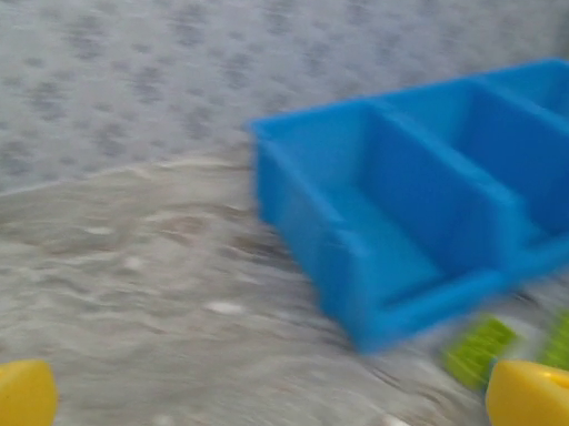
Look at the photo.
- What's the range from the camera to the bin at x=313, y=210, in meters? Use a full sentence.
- Seen from the camera, the bin at x=313, y=210 lies at a depth of 0.361 meters.
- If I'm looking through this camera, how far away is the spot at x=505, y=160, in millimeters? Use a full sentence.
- The camera sees the spot at x=505, y=160 at a depth of 528 millimeters.
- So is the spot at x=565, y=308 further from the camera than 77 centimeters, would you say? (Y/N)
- N.
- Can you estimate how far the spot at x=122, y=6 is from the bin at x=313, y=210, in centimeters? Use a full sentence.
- Measured in 3D, the distance from the bin at x=313, y=210 to the spot at x=122, y=6 is 31.4 centimeters.
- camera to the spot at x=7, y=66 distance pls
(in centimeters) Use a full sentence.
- From where the picture was taken, the spot at x=7, y=66 is about 44.7 centimeters away.
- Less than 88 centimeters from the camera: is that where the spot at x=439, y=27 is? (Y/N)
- Y.
